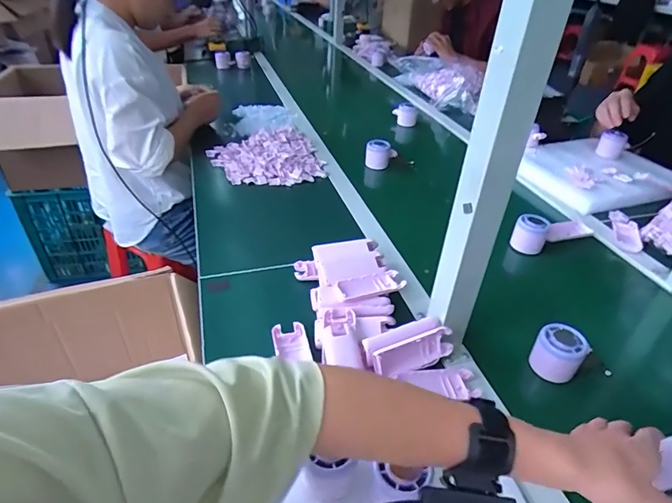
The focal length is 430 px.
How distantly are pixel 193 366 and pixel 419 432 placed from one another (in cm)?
17.5

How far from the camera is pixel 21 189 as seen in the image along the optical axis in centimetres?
168.2

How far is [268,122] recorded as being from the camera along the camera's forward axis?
4.399 ft

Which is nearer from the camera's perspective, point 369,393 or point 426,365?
point 369,393

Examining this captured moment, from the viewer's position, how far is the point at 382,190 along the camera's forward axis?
1.12 m

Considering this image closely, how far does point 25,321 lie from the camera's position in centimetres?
75.8

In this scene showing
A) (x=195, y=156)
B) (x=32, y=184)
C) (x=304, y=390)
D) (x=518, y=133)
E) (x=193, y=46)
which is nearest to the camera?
(x=304, y=390)

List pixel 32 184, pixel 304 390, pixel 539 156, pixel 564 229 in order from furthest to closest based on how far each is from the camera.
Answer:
1. pixel 32 184
2. pixel 539 156
3. pixel 564 229
4. pixel 304 390

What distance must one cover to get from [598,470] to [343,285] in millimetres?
379

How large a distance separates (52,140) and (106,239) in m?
0.52

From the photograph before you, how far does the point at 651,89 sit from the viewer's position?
42.65 inches

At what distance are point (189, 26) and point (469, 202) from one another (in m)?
2.07

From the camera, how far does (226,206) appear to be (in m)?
1.17

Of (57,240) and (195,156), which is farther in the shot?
(57,240)

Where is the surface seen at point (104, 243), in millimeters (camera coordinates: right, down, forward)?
(-971, -33, 1802)

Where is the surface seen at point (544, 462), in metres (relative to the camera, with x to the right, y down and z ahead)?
(0.158, 0.160, 0.326)

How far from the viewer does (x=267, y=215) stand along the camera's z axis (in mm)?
1122

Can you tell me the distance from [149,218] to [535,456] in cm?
107.5

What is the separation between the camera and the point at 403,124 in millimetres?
1329

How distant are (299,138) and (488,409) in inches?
37.61

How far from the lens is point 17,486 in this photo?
0.18 meters

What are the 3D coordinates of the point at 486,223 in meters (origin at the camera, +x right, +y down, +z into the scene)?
(0.165, -0.031, 0.472)

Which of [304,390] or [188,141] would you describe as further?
[188,141]
